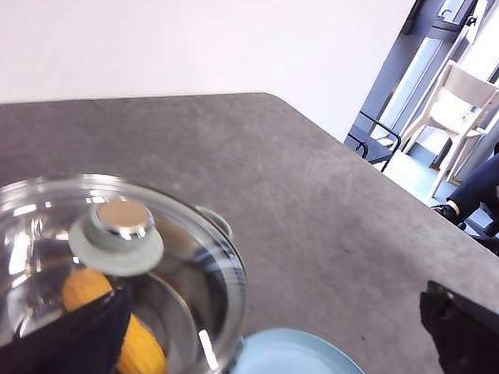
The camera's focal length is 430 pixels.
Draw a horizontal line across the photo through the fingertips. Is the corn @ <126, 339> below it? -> yes
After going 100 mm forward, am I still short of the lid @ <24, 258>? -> yes
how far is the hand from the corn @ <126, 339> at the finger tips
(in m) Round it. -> 0.05
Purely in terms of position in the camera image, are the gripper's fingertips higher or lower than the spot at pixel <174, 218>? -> lower
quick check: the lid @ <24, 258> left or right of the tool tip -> left
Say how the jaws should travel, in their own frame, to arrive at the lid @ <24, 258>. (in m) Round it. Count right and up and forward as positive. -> [-0.23, -0.11, 0.24]
